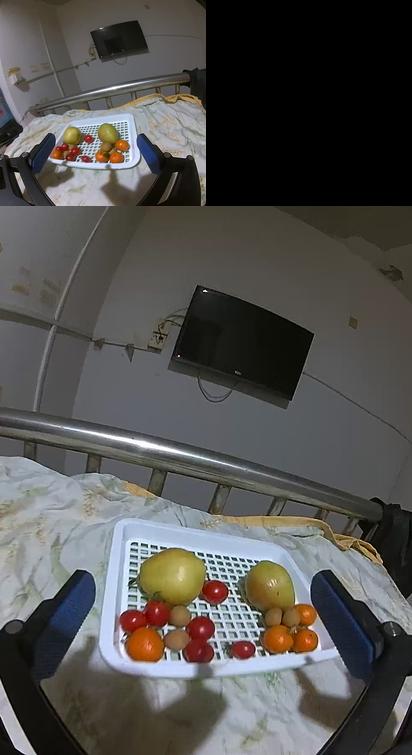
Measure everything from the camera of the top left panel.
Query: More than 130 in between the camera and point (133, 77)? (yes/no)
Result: No
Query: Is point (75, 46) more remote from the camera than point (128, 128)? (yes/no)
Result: Yes
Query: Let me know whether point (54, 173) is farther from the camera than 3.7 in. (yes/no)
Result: Yes
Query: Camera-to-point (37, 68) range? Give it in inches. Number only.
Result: 32.0
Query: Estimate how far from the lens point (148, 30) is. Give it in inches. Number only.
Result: 41.5
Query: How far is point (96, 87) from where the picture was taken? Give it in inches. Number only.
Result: 64.4
